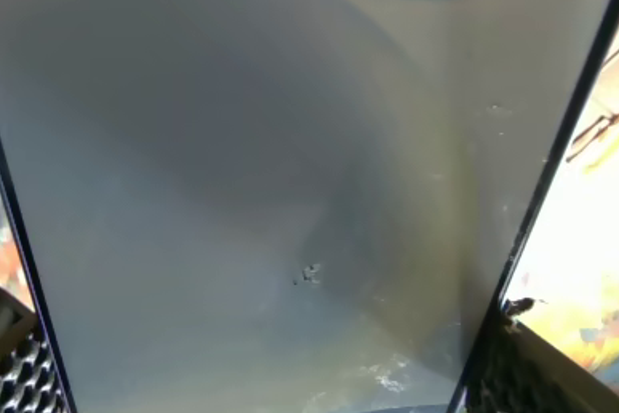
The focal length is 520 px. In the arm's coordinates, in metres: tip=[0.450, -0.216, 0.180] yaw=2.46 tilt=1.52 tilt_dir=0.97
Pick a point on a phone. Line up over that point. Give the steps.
Phone: at (283, 48)
Spot straight below the gripper: (239, 340)
Gap right in the image: about 0.049 m
Gap up in the image: about 0.013 m
Image right, in the arm's axes = (cos(yaw), sin(yaw)) = (cos(2.46), sin(2.46)) = (-0.777, 0.630)
Image up, in the arm's axes = (-sin(yaw), cos(yaw)) = (-0.630, -0.777)
Move = gap right * image right + gap up * image up = 0.049 * (-0.777, 0.630) + 0.013 * (-0.630, -0.777) = (-0.046, 0.021) m
Goal = tip + move = (0.450, -0.216) + (-0.046, 0.021) = (0.404, -0.195) m
Distance to move = sqrt((-0.046)^2 + 0.021^2) = 0.051 m
Lined up before moving (within 0.02 m)? 0.051 >= 0.02, so no
